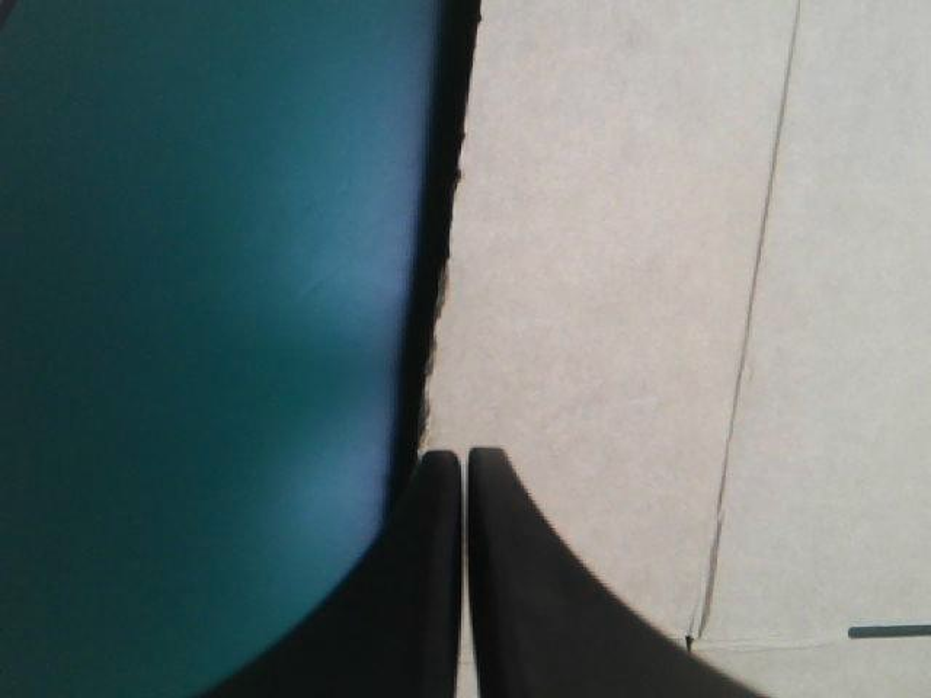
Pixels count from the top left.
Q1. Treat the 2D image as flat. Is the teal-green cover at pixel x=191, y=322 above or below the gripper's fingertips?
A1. In the 2D image, the teal-green cover at pixel x=191, y=322 is above the gripper's fingertips.

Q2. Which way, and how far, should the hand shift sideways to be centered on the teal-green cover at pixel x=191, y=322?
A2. Roughly 6 centimetres to the left.

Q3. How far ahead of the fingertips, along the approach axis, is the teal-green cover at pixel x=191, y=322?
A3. 6 centimetres in the pointing direction.

